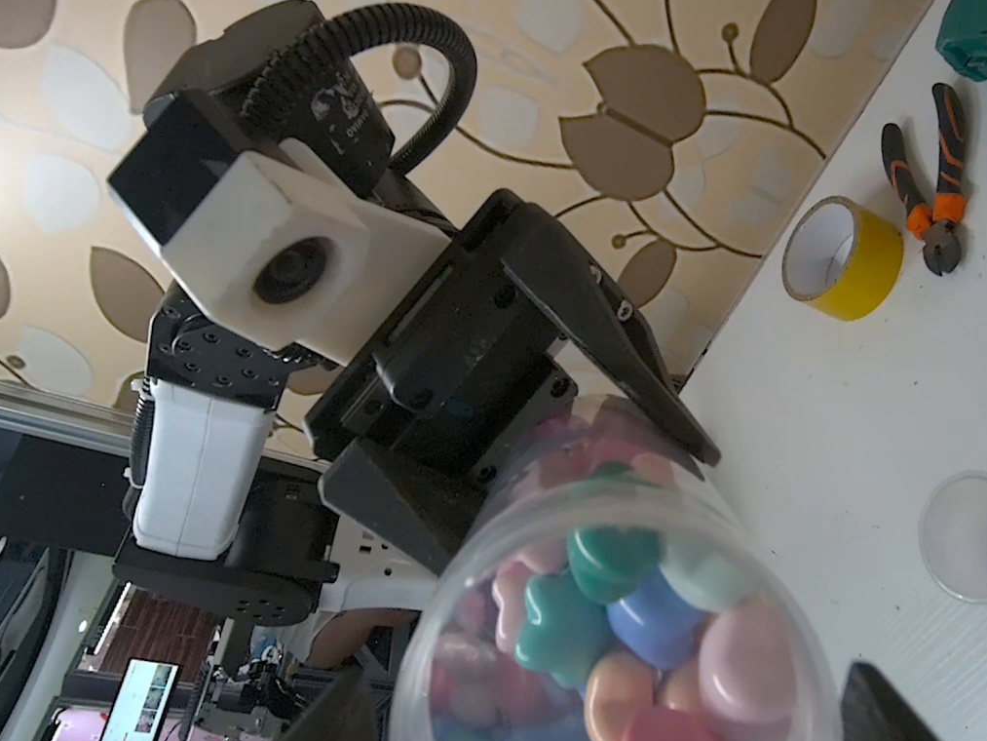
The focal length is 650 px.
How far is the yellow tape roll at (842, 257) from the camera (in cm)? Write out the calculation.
Actual size ≈ 10.1 cm
Edges: (793, 231), (889, 290)
Size in the image = √((889 − 793)² + (290 − 231)²) = 113 px
Distance = focal length × actual size / size in the image = 650 × 10.1 / 113 = 58.1 cm
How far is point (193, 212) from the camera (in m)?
0.131
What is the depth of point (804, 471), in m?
0.564
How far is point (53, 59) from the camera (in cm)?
59.1
